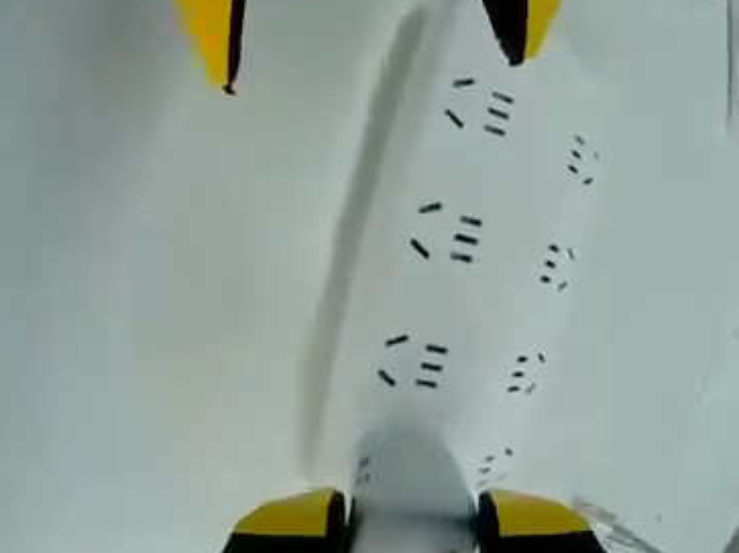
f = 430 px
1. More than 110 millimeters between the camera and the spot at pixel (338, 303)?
Yes.
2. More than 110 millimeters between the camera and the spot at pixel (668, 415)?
Yes.
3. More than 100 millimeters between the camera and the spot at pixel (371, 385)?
Yes.
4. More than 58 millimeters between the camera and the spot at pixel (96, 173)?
Yes.
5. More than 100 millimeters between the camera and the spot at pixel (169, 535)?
Yes.
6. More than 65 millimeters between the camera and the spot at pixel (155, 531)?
Yes.
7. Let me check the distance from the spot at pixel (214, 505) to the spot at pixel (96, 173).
144 millimeters.
